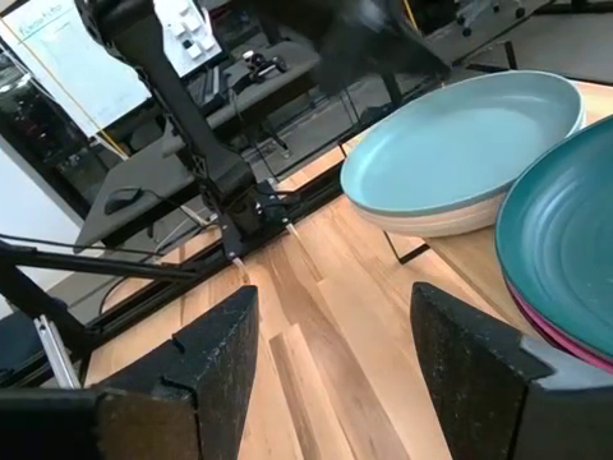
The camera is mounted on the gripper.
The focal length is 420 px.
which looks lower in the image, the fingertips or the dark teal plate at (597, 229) The fingertips
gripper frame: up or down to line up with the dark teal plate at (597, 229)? down
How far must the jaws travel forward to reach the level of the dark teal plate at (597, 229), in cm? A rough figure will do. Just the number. 11
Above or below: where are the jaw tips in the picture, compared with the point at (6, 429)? Above
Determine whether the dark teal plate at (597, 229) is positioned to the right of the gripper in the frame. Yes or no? Yes
